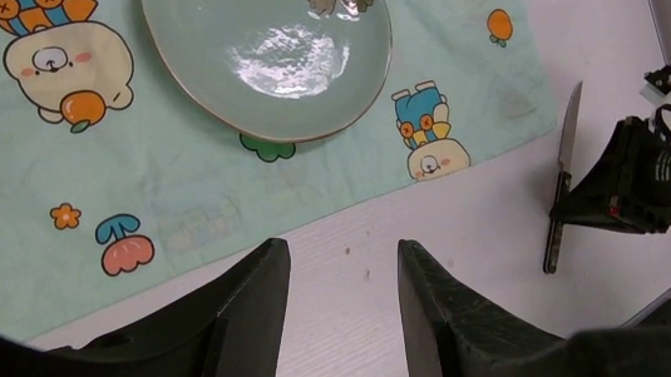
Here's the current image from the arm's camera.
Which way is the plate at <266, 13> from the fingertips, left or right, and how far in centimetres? left 6.5
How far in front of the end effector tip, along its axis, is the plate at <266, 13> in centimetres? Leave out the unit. 26.7
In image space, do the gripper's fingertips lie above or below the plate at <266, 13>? below
